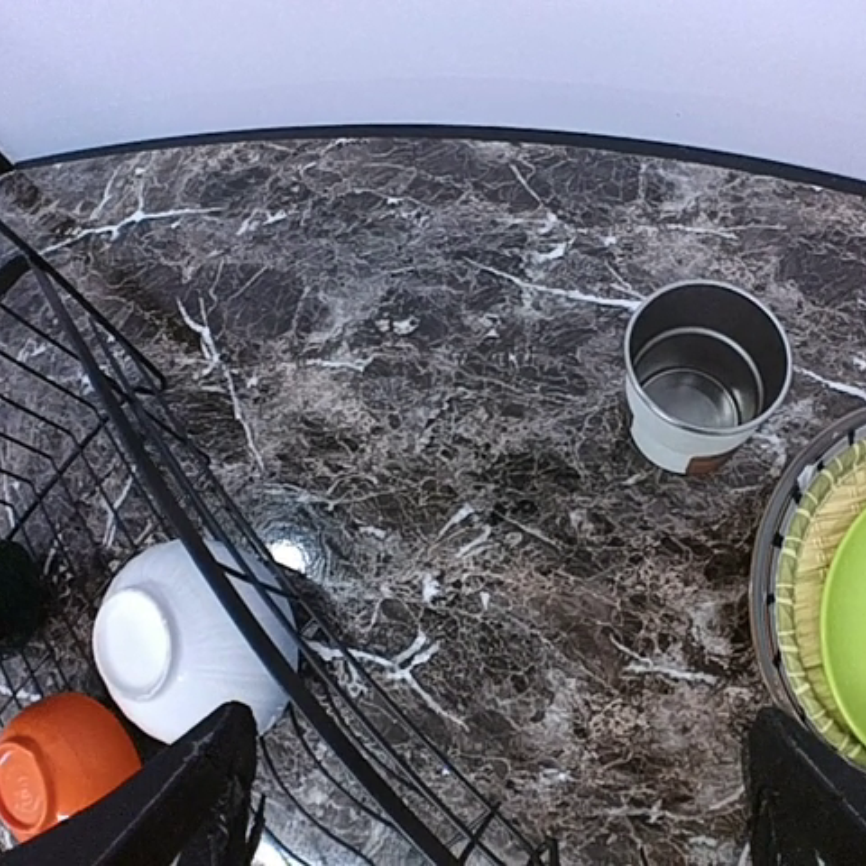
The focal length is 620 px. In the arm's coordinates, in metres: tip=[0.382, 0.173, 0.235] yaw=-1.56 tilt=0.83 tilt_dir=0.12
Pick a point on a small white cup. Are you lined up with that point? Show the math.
Small white cup: at (174, 657)
Where the gripper would land if lowered straight down: (555, 691)
Gap right in the image: about -0.165 m
Gap up in the image: about 0.009 m
Image right, in the arm's axes = (cos(yaw), sin(yaw)) = (cos(-1.56), sin(-1.56)) = (0.011, -1.000)
Image up, in the arm's axes = (-sin(yaw), cos(yaw)) = (1.000, 0.011)
Move = gap right * image right + gap up * image up = -0.165 * (0.011, -1.000) + 0.009 * (1.000, 0.011) = (0.007, 0.165) m
Goal = tip + move = (0.382, 0.173) + (0.007, 0.165) = (0.389, 0.338) m
Length of the move = sqrt(0.007^2 + 0.165^2) = 0.165 m
Lined up (within 0.02 m)? 0.165 >= 0.02, so no
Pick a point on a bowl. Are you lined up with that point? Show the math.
Bowl: at (65, 753)
Where the gripper would land if lowered straight down: (555, 691)
Gap right in the image: about -0.263 m
Gap up in the image: about -0.057 m
Image right, in the arm's axes = (cos(yaw), sin(yaw)) = (cos(-1.56), sin(-1.56)) = (0.011, -1.000)
Image up, in the arm's axes = (-sin(yaw), cos(yaw)) = (1.000, 0.011)
Move = gap right * image right + gap up * image up = -0.263 * (0.011, -1.000) + (-0.057) * (1.000, 0.011) = (-0.060, 0.262) m
Goal = tip + move = (0.382, 0.173) + (-0.060, 0.262) = (0.322, 0.435) m
Length of the move = sqrt((-0.060)^2 + 0.262^2) = 0.269 m
Lined up (within 0.02 m)? 0.269 >= 0.02, so no
